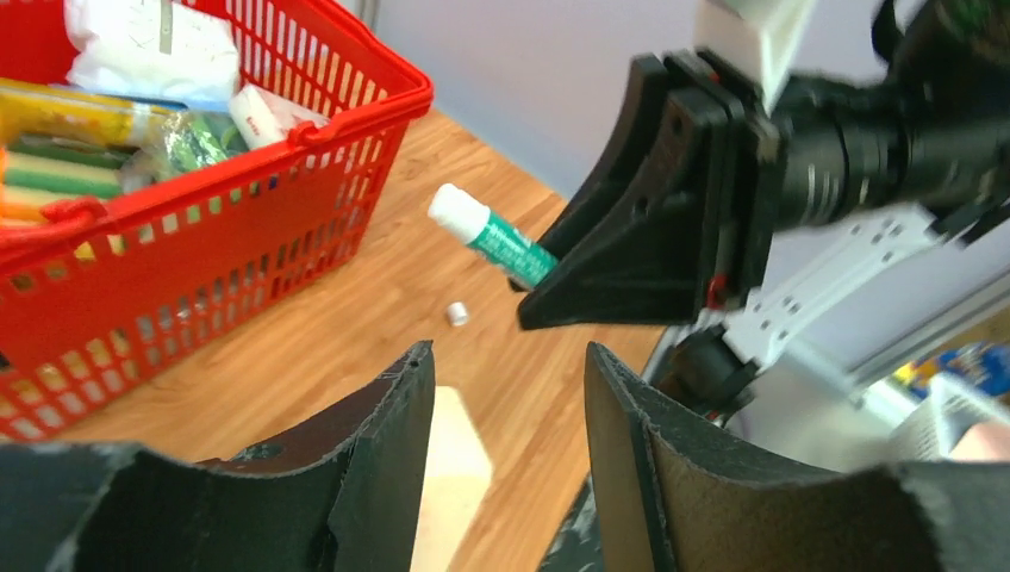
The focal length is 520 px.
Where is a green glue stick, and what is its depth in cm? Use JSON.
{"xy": [457, 211], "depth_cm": 20.8}
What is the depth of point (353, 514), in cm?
7.1
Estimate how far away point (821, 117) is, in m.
0.194
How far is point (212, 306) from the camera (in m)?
0.441
